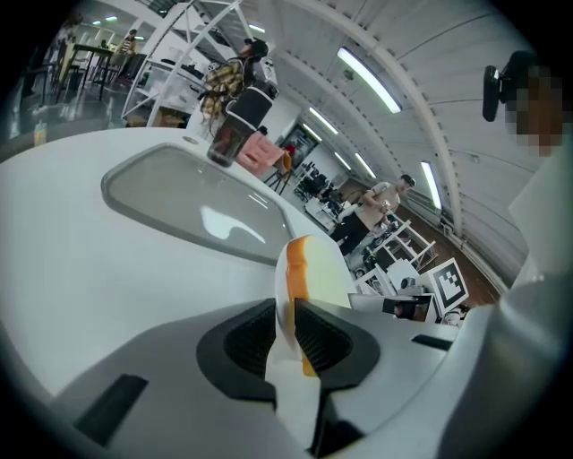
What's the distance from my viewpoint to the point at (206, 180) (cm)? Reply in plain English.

Close to 25 cm.

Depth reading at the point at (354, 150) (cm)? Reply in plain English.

Approximately 405 cm.

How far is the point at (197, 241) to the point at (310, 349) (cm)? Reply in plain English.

I'd say 17 cm.

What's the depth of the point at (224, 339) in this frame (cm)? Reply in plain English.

The depth is 5 cm.

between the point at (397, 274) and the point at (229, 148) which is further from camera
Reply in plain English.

The point at (397, 274) is farther.

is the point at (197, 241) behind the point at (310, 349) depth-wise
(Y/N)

Y

